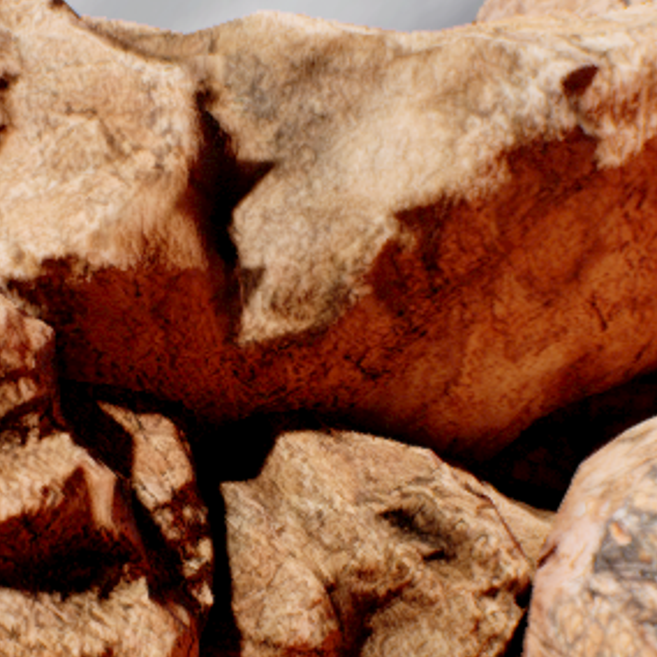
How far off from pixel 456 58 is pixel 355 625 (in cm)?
644

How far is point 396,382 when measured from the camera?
10039 mm

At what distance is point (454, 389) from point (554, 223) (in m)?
2.54

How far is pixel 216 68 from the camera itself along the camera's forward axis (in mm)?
9005

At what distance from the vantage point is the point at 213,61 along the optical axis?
355 inches

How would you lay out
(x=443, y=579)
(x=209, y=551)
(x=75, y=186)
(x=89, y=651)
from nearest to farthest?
(x=89, y=651) → (x=75, y=186) → (x=209, y=551) → (x=443, y=579)

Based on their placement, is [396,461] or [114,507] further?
[396,461]

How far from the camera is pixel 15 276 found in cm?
736

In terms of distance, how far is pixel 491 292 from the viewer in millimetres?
9235

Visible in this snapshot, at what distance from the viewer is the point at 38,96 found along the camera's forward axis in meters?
8.64

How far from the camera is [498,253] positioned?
8822mm

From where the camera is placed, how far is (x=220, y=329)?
337 inches

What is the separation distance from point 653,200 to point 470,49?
8.40 ft

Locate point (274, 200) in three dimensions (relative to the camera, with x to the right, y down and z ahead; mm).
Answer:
(-694, -1455, 8780)

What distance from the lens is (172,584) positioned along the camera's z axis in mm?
7869

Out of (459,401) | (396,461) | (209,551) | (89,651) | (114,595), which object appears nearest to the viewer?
(89,651)

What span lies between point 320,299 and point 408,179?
1581 millimetres

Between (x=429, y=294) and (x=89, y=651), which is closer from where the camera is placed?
(x=89, y=651)

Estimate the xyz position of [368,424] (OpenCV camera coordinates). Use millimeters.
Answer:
(481, 1355, 10500)

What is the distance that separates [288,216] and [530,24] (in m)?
7.38

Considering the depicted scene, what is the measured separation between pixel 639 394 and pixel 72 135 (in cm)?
805

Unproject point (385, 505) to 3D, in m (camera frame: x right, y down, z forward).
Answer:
(0.62, 2.17, 9.15)

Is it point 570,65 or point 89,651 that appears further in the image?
point 570,65
